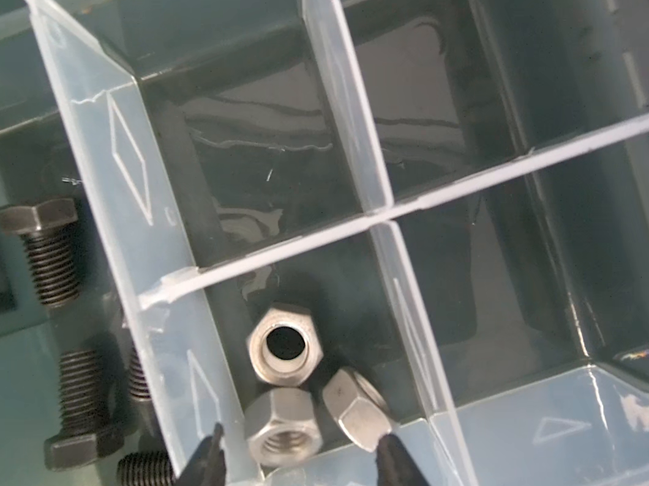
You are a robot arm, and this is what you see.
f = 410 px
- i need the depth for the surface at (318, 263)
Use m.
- ~0.151 m.
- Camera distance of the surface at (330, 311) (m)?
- ~0.152 m.
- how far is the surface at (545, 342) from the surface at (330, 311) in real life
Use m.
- ~0.077 m.
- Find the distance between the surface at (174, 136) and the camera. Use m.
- ~0.145 m.
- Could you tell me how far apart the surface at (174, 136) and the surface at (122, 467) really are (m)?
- ~0.110 m.
